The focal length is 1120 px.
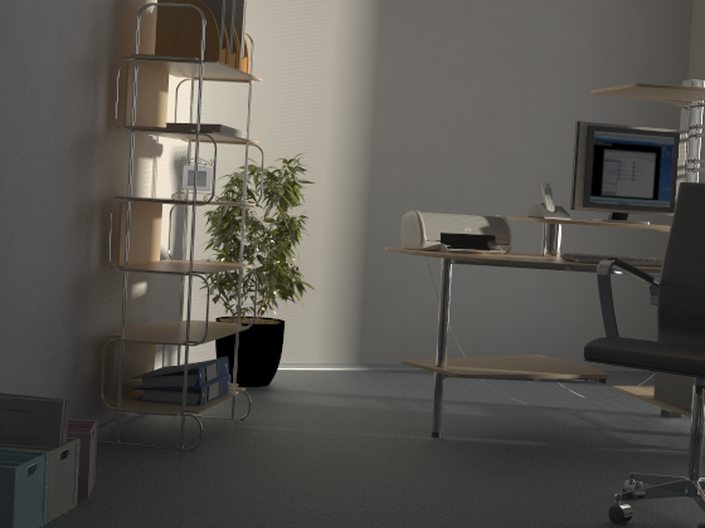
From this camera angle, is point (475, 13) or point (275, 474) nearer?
point (275, 474)

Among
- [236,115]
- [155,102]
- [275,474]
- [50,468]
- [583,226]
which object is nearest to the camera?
[50,468]

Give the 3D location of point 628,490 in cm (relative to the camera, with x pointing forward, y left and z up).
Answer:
(358, -90, -74)

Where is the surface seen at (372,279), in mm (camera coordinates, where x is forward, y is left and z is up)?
(6103, -109, -86)

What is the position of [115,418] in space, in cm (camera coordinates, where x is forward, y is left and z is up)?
(439, 90, -59)

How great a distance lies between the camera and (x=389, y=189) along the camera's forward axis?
6096 mm

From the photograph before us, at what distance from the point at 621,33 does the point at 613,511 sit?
3835mm

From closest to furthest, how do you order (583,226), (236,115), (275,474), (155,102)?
1. (275,474)
2. (155,102)
3. (236,115)
4. (583,226)

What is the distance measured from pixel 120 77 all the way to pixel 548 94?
289cm

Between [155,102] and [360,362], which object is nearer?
[155,102]

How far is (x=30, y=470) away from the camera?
3044mm

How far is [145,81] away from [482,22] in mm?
2508

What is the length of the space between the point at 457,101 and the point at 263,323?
174 cm

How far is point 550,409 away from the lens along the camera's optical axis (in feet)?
16.9

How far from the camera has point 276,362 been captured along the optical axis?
5412mm

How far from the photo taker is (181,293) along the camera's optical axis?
4.62m

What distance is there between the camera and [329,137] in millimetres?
5984

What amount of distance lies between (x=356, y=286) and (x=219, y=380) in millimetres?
1863

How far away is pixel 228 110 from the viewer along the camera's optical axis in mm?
5838

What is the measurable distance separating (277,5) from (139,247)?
6.72ft

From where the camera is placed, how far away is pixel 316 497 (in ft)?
11.4

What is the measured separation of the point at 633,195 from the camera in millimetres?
4691

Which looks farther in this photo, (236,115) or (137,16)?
(236,115)
